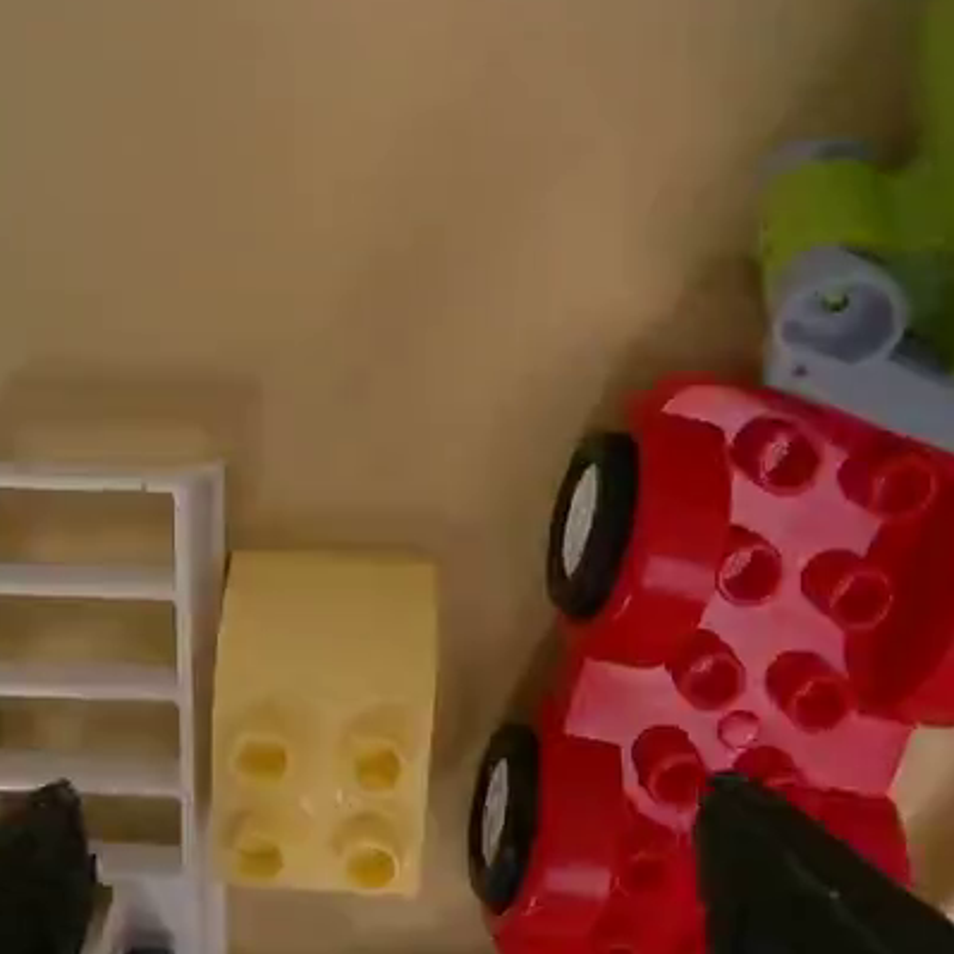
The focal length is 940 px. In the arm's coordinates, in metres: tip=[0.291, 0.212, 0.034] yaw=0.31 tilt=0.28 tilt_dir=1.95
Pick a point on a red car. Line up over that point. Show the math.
Red car: at (718, 673)
Where the gripper would land: (400, 680)
Offset right in the picture ≈ 0.045 m
Offset up in the picture ≈ 0.002 m
Picture right, in the arm's axes = (cos(yaw), sin(yaw)) = (cos(0.31), sin(0.31)) = (0.952, 0.305)
Picture up, in the arm's axes = (-sin(yaw), cos(yaw)) = (-0.305, 0.952)
Move = offset right × picture right + offset up × picture up = 0.045 × (0.952, 0.305) + 0.002 × (-0.305, 0.952) = (0.042, 0.016) m
Goal = tip + move = (0.291, 0.212) + (0.042, 0.016) = (0.333, 0.228) m
Distance to move = √(0.042² + 0.016²) = 0.045 m
Lined up before moving (within 0.02 m)? 0.045 ≥ 0.02, so no
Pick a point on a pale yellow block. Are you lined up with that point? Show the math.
Pale yellow block: at (326, 718)
Where the gripper would land: (400, 680)
Offset right in the picture ≈ -0.011 m
Offset up in the picture ≈ -0.005 m
Picture right, in the arm's axes = (cos(yaw), sin(yaw)) = (cos(0.31), sin(0.31)) = (0.952, 0.305)
Picture up, in the arm's axes = (-sin(yaw), cos(yaw)) = (-0.305, 0.952)
Move = offset right × picture right + offset up × picture up = -0.011 × (0.952, 0.305) + (-0.005) × (-0.305, 0.952) = (-0.009, -0.008) m
Goal = tip + move = (0.291, 0.212) + (-0.009, -0.008) = (0.282, 0.204) m
Distance to move = √((-0.009)² + (-0.008)²) = 0.012 m
Lined up (within 0.02 m)? 0.012 < 0.02, so yes
